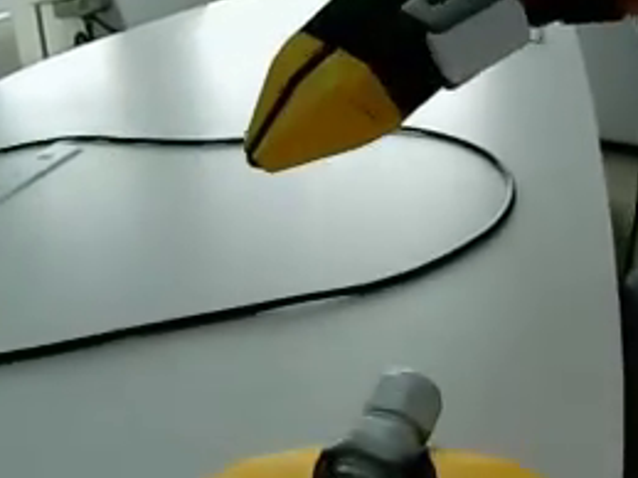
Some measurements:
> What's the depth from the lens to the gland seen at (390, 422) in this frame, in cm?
11.9 centimeters, roughly.
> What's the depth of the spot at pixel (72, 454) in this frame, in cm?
23.5 centimeters, roughly.
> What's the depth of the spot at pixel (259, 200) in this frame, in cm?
44.8 centimeters, roughly.
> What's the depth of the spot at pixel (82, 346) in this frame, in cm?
30.5 centimeters, roughly.
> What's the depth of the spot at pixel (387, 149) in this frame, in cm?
52.4 centimeters, roughly.
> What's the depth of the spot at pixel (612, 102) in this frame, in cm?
208.1 centimeters, roughly.
